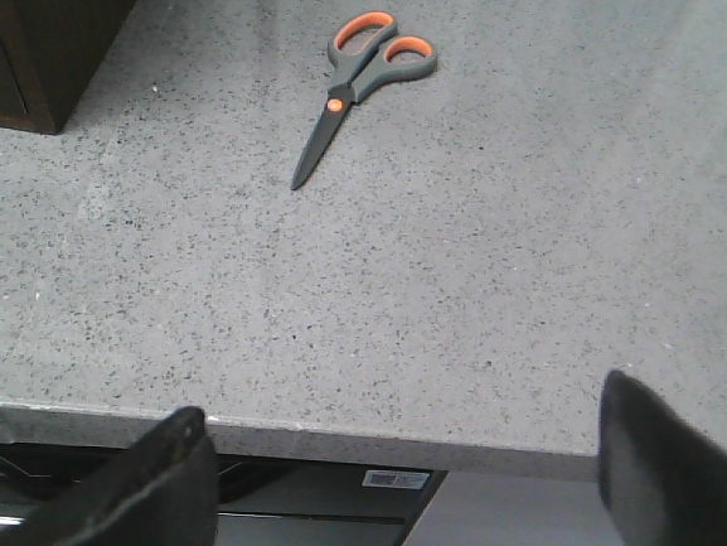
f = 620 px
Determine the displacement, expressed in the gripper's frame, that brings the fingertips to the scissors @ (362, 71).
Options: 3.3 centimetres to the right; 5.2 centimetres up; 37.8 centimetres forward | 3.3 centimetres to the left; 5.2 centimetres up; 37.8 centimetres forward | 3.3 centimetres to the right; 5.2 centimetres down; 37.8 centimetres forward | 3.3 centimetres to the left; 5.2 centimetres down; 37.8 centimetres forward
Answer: 3.3 centimetres to the left; 5.2 centimetres up; 37.8 centimetres forward
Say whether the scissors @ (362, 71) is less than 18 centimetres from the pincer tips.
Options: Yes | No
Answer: No
